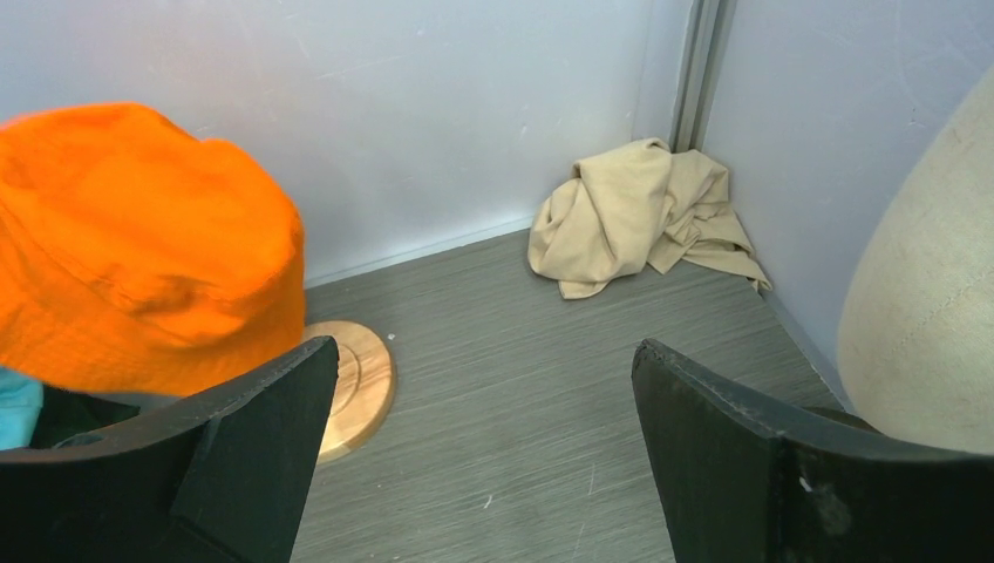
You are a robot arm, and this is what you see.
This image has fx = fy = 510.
The distance separating the orange hat located at (154,229) from the fingertips is 25.9 cm.
The gap between the jaw tips and the beige cloth located at (640,211) is about 42.1 cm.
